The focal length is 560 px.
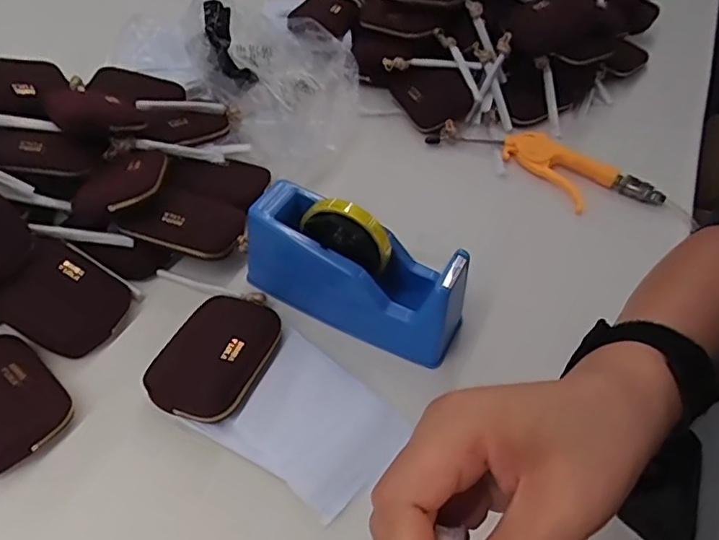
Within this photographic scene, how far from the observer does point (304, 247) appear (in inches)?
19.34

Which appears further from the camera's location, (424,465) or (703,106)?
(703,106)

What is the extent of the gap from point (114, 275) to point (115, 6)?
898 mm

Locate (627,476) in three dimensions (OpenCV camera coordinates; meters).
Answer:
(0.098, 0.075, 0.206)

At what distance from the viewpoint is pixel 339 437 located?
449mm

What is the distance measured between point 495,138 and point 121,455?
0.565 meters

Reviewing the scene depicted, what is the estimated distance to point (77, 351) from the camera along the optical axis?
493mm

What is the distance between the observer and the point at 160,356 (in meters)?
0.463

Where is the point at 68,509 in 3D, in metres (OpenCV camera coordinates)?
(-0.220, 0.180, 0.425)

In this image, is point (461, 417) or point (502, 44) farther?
point (502, 44)

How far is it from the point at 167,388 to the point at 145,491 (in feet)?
0.264

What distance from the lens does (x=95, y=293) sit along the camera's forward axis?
0.517 metres

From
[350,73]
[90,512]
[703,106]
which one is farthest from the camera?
[703,106]

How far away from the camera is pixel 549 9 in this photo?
0.775 m

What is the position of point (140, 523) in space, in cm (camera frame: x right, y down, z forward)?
(-16.7, 19.3, 43.0)

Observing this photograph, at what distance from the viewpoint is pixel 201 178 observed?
2.047ft

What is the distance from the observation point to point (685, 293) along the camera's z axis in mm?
316

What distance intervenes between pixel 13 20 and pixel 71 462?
1105 mm

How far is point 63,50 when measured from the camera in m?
1.196

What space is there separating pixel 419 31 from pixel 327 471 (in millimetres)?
589

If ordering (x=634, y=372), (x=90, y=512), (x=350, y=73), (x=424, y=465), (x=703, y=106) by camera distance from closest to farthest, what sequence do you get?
(x=424, y=465), (x=634, y=372), (x=90, y=512), (x=350, y=73), (x=703, y=106)

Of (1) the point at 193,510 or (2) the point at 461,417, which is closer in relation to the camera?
(2) the point at 461,417

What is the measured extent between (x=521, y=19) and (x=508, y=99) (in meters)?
0.111
